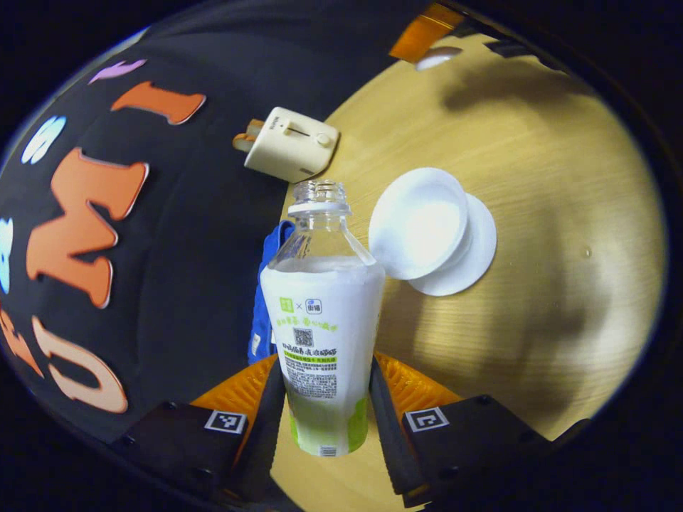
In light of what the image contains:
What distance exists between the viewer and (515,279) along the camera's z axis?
123 mm

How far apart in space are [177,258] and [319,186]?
0.452 metres

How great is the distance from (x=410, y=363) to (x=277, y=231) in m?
0.354

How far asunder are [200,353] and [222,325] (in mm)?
94

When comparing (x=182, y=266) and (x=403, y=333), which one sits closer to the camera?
(x=403, y=333)

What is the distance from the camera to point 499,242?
0.140m

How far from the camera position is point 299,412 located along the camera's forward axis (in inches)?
3.99

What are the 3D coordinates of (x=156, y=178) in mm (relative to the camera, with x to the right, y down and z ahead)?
(-402, -202, 351)

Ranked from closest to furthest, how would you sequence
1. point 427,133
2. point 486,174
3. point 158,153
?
1. point 486,174
2. point 427,133
3. point 158,153

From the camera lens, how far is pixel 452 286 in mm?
157

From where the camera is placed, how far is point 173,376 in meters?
0.334

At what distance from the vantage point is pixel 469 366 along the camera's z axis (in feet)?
0.421

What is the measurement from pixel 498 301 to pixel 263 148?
1.297 feet

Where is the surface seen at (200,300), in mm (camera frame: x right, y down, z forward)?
(-307, 111, 422)

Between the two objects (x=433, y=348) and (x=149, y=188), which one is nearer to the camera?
(x=433, y=348)

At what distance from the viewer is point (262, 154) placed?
353 millimetres

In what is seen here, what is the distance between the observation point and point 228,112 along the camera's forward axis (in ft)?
1.309

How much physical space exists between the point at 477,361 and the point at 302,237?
0.152 m

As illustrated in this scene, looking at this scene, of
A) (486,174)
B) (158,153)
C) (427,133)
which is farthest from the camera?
(158,153)

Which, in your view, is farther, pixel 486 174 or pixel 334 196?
pixel 486 174

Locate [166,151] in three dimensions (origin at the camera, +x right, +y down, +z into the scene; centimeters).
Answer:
(-38.2, -27.1, 34.4)

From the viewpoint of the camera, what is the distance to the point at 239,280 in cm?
49.0

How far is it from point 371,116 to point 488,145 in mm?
265
